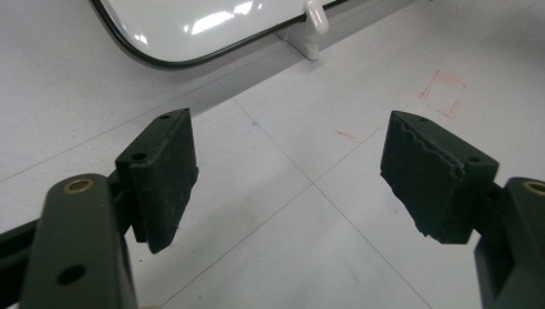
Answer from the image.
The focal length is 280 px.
Q: How far does the board near (193, 25) lie from the point of view of this shot? Roughly is fine.
A: 144 mm
Q: Distance from camera to the spot at pixel (131, 89) minus distance to the spot at pixel (219, 285): what is it? Roughly is fine.
A: 50 mm
Q: Which of the two, the spot at pixel (81, 202) or the spot at pixel (303, 241), is further from the camera?
A: the spot at pixel (303, 241)
Q: Say whether the spot at pixel (115, 119) sits closer to the lens than the spot at pixel (492, 80) does.
A: yes
